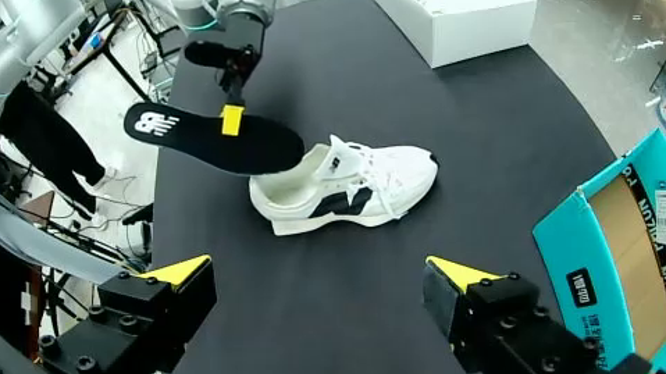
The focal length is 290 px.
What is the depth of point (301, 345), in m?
0.370
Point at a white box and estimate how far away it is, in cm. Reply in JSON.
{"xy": [473, 14], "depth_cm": 48.1}
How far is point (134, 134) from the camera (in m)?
0.332
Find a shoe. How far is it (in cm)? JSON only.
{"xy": [356, 182], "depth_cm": 40.4}
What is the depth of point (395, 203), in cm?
41.7
